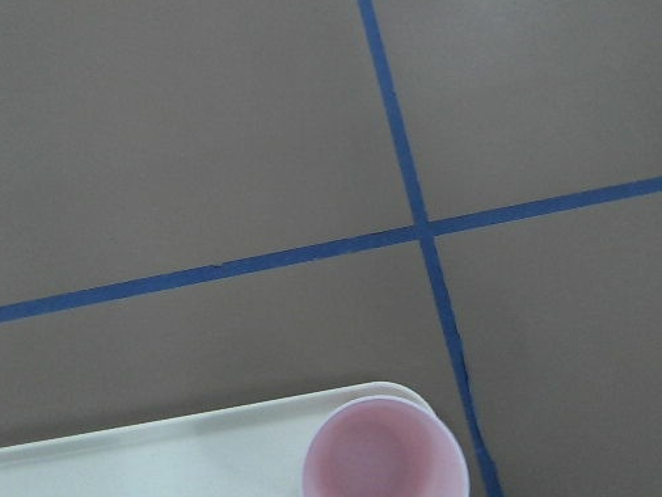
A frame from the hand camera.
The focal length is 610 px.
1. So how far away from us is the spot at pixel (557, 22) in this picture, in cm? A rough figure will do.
43 centimeters
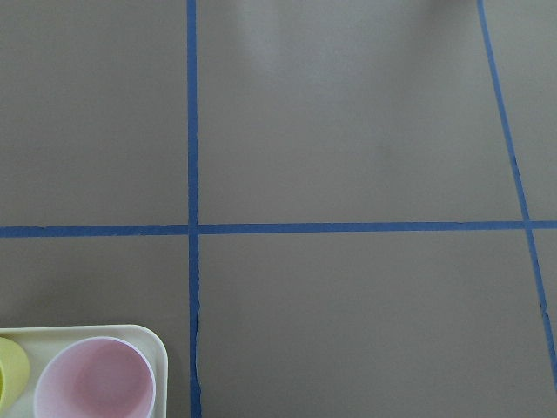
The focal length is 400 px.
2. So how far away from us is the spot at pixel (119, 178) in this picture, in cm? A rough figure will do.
39 centimeters
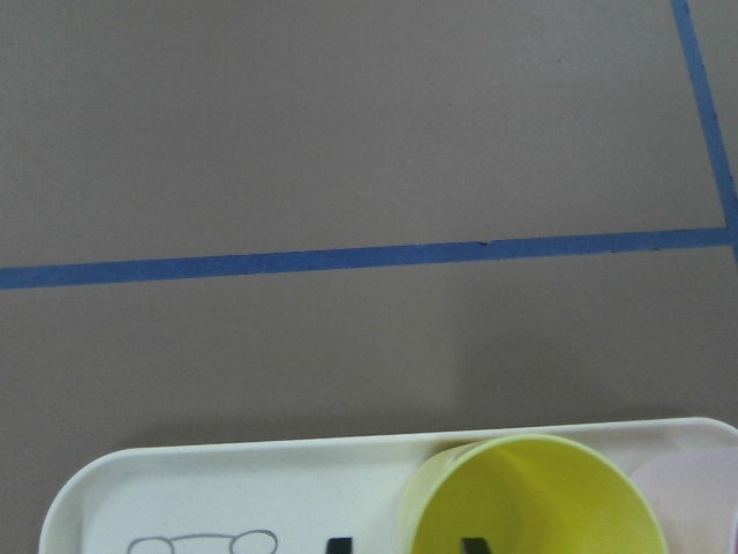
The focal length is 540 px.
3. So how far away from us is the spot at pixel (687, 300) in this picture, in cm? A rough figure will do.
26 centimeters
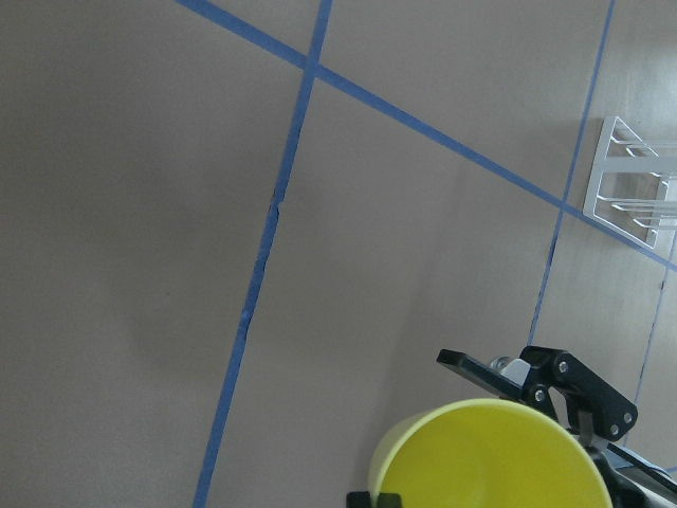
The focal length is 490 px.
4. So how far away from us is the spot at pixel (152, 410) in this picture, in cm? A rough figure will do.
32 centimeters
